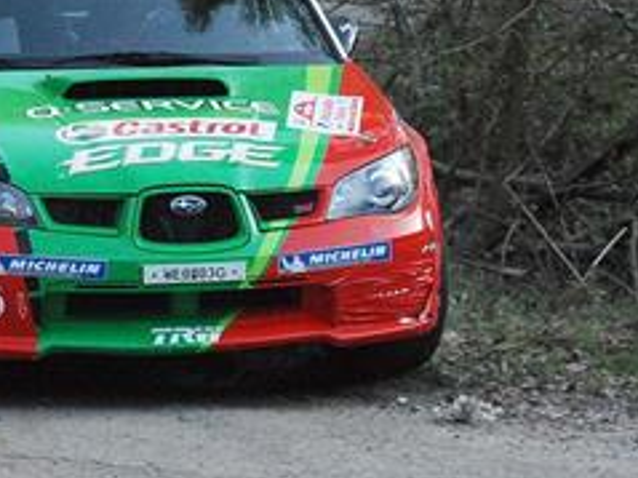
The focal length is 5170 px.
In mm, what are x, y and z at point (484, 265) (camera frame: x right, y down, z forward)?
(801, 129, 25089)

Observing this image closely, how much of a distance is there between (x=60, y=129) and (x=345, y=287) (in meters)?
1.18

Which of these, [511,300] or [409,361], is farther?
[511,300]

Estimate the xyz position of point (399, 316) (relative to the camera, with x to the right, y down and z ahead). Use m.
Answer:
(0.29, 0.28, 18.66)

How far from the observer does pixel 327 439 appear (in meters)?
17.4

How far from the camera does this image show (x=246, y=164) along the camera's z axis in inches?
724

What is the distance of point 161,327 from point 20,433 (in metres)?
0.94

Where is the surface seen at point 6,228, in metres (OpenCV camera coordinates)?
(-1.10, -0.04, 18.14)

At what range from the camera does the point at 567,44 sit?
26305mm

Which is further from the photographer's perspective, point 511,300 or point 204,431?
point 511,300

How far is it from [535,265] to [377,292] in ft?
23.1

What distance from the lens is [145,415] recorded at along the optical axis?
18.1 metres

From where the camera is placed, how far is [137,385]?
752 inches

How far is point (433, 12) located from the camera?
87.3ft

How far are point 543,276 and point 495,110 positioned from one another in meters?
1.66

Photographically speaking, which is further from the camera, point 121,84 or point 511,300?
point 511,300

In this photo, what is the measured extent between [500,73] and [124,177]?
8101 mm

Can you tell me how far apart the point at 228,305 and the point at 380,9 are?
28.6 feet

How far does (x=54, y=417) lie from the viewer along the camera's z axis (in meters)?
17.9

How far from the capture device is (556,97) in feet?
88.2

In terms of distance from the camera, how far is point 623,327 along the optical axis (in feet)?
71.8
